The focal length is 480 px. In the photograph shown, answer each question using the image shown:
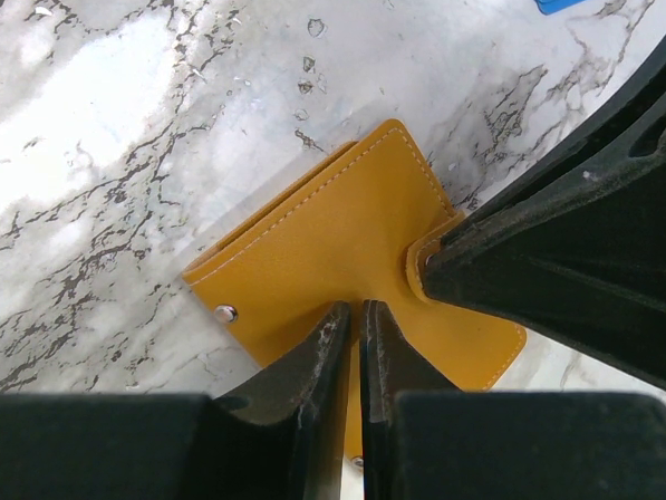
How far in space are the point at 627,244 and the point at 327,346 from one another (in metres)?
0.07

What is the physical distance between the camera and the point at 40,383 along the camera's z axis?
0.449 ft

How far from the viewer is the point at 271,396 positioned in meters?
0.08

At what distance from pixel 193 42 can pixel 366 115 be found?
5.7 centimetres

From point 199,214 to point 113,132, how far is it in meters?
0.03

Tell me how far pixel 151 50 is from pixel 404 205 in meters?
0.09

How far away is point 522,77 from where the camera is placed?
188mm

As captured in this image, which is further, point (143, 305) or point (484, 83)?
point (484, 83)

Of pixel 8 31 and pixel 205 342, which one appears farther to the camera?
pixel 205 342

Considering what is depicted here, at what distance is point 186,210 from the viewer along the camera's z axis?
14.6cm

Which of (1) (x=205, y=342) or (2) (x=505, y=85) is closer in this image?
(1) (x=205, y=342)

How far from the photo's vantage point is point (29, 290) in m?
0.13

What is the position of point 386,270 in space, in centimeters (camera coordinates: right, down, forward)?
(1.8, 0.7, 15.6)

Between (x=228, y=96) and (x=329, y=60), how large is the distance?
0.04 metres

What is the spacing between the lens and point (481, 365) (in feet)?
0.58

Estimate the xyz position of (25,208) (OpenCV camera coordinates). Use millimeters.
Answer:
(-78, -11, 131)

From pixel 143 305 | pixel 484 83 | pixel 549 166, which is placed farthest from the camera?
pixel 484 83

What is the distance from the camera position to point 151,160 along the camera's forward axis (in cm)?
14.1

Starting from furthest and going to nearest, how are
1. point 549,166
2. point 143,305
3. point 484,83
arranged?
1. point 484,83
2. point 143,305
3. point 549,166

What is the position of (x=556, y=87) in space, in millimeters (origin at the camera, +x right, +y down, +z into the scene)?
(95, -69, 196)

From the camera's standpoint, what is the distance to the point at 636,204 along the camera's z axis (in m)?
0.10

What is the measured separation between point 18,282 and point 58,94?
50mm

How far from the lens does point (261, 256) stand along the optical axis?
0.465 ft
